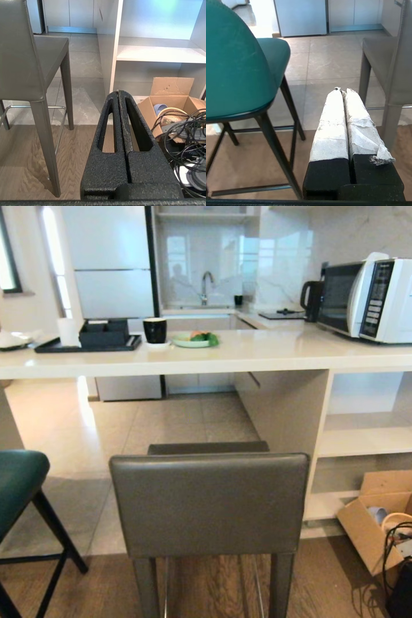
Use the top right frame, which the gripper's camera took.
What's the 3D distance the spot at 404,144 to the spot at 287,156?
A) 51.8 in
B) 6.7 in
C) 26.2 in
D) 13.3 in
C
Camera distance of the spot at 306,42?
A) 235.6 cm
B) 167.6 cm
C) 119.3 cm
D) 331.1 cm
A
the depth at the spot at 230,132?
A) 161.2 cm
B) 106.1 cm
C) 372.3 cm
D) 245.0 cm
B
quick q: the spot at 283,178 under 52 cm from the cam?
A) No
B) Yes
A
